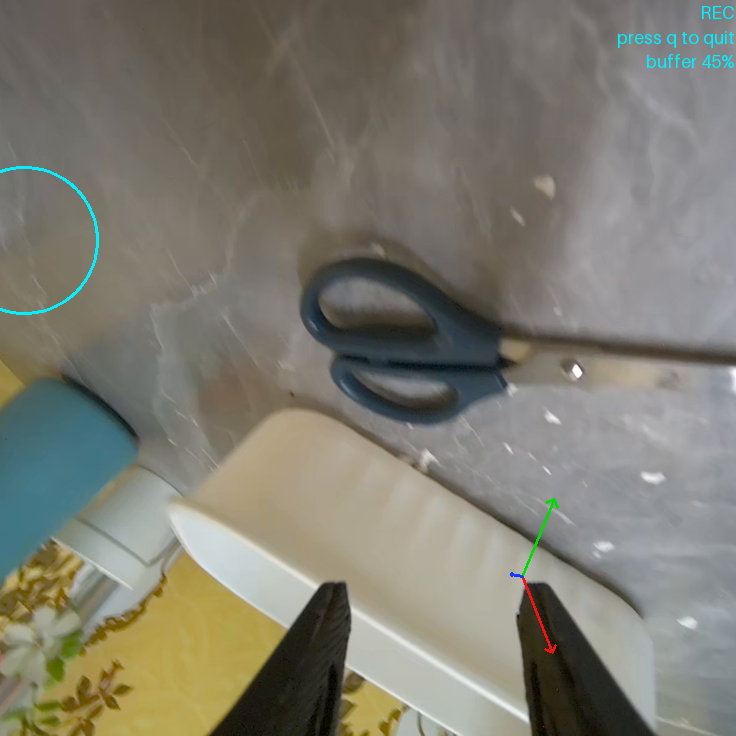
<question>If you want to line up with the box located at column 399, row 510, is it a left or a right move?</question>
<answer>left</answer>
